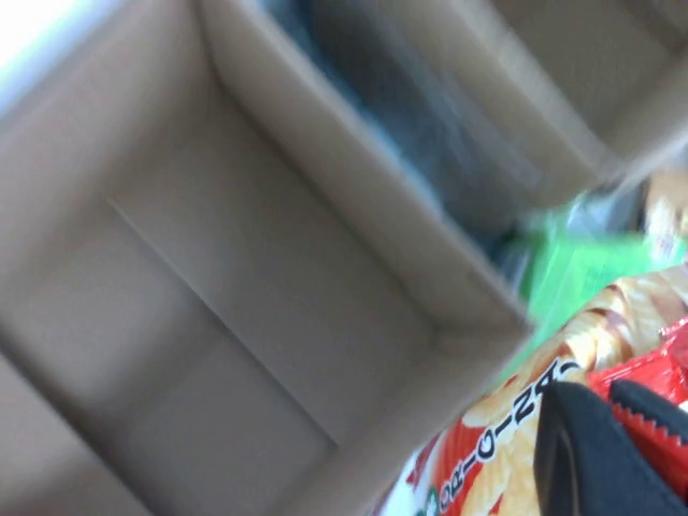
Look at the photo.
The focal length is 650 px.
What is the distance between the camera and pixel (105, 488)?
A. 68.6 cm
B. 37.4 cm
B
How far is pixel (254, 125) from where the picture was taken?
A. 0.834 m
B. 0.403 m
B
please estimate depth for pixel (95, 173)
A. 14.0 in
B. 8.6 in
A
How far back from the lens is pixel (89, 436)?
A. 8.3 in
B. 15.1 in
B
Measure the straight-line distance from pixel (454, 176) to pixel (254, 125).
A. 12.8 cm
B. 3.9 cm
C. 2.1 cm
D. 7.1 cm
A
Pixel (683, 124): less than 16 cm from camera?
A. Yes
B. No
B
